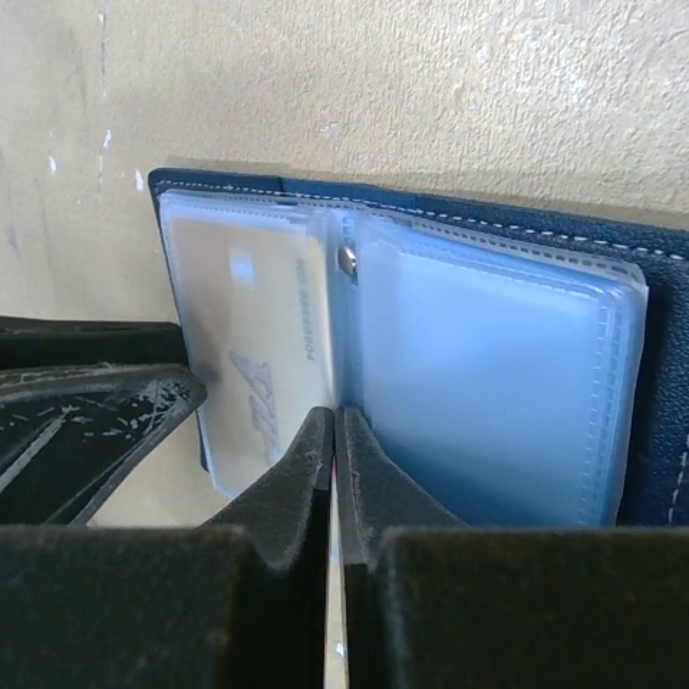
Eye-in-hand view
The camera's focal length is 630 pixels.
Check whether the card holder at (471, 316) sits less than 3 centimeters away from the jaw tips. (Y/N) N
